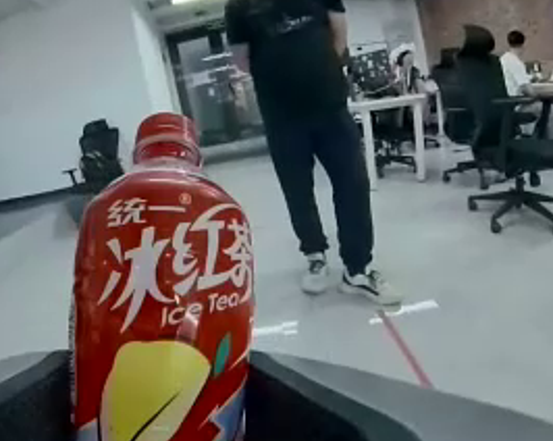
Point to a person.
(302, 96)
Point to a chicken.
not visible
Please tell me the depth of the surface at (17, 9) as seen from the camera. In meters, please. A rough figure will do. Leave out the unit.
2.4
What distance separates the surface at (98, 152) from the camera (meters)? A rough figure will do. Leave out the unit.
2.8
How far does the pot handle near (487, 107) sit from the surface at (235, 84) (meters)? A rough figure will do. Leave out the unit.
not found
